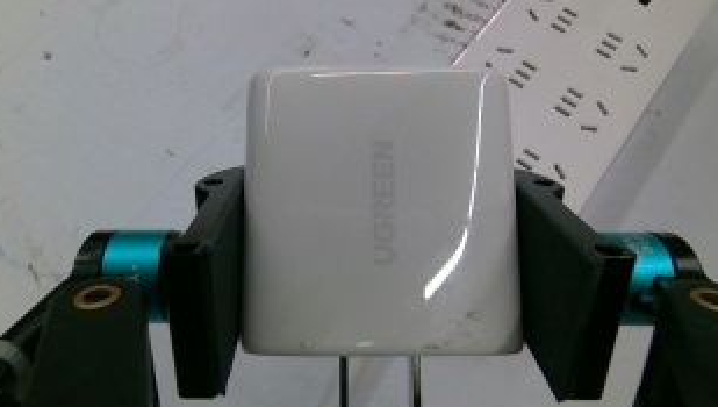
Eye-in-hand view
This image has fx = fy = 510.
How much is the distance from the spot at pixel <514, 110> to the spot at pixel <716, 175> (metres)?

about 0.116 metres

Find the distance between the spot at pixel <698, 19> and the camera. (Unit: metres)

about 0.267 metres

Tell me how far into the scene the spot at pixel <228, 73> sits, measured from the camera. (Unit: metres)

about 0.278 metres

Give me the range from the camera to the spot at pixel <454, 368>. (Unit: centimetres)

about 22.6 centimetres

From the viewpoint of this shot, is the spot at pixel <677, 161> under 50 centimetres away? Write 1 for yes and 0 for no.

1

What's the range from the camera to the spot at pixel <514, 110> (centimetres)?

about 24.2 centimetres

